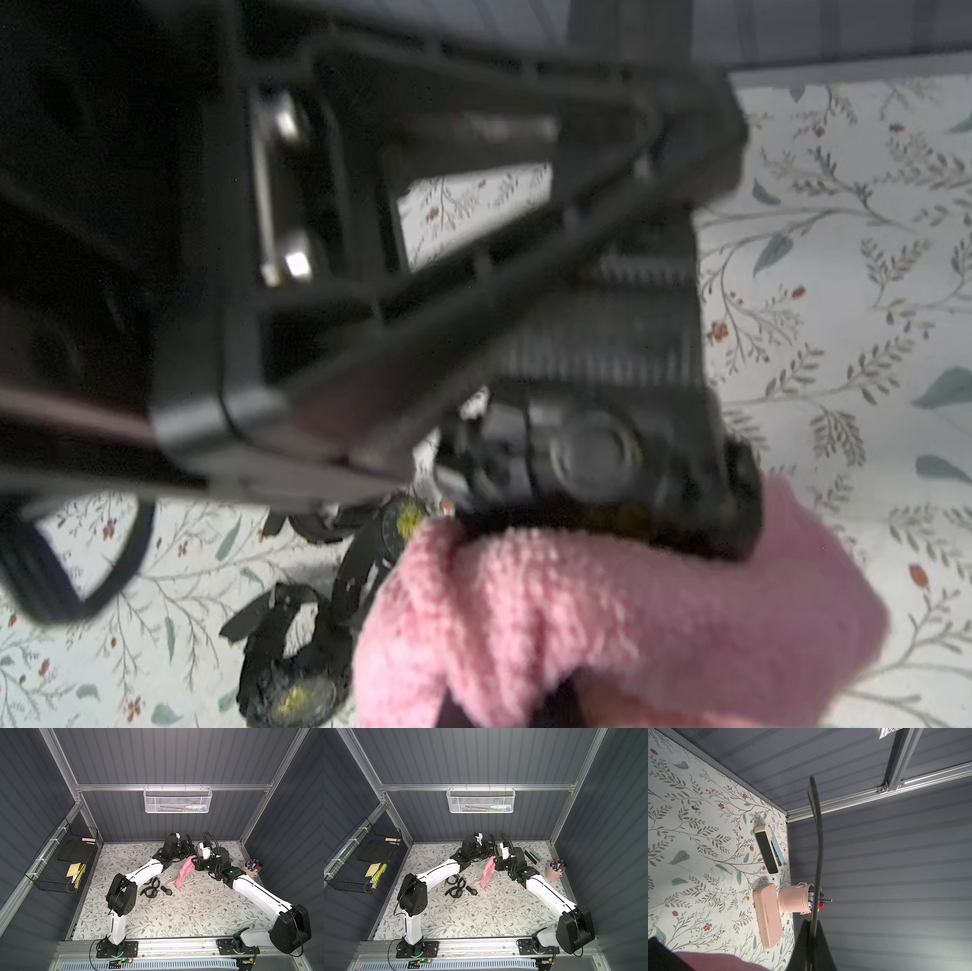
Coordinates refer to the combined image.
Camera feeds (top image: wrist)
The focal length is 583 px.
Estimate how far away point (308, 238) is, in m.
0.078
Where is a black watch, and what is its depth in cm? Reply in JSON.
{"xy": [603, 464], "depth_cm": 8.6}
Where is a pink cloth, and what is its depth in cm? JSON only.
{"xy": [609, 634], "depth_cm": 7.5}
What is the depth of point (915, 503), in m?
0.277
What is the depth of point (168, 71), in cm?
8.1
